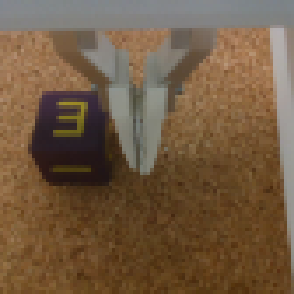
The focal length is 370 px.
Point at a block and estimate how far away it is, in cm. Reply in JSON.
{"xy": [68, 145], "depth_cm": 16.9}
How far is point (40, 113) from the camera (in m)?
0.178
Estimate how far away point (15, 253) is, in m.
0.176
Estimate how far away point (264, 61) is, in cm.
24.0
